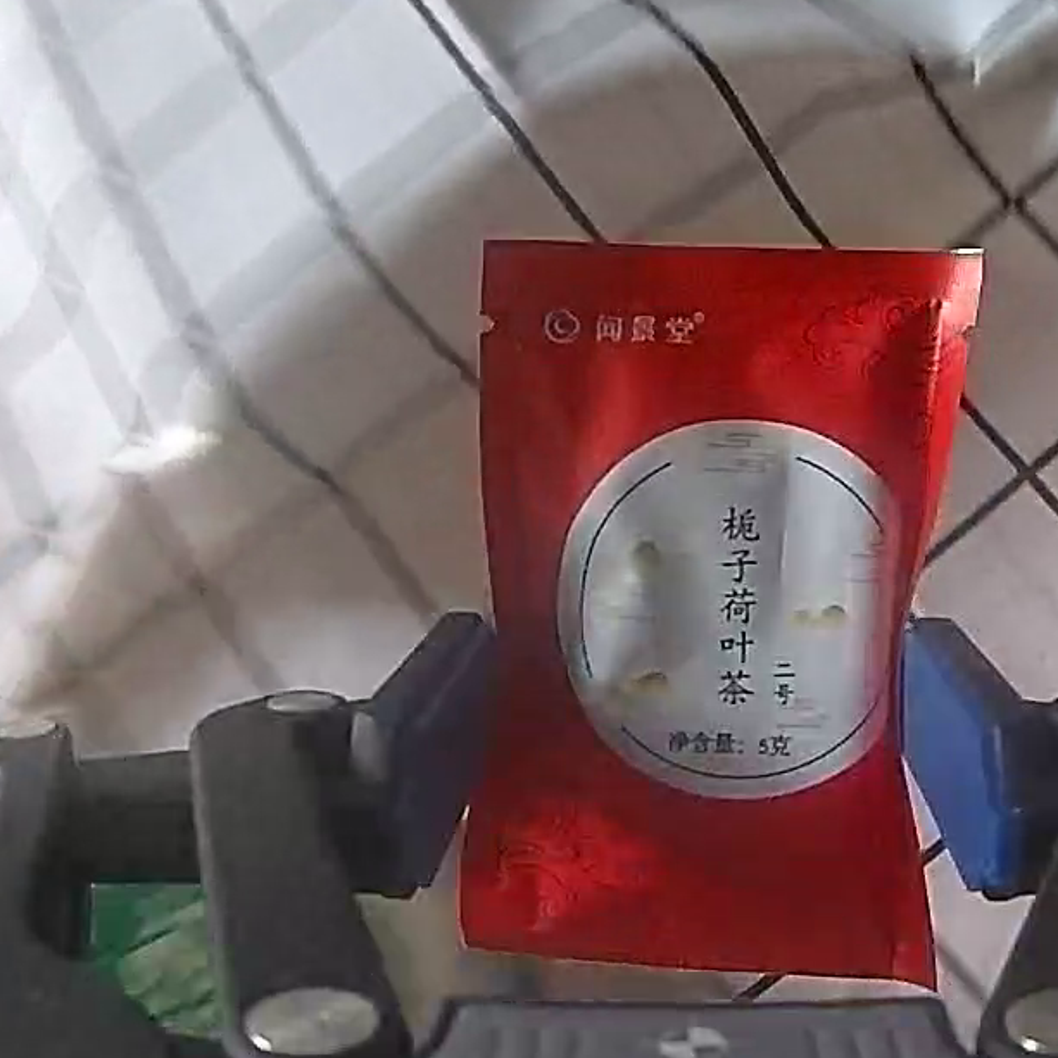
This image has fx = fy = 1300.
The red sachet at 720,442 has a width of 4.2 centimeters.
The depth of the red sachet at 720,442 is 12.8 centimeters.
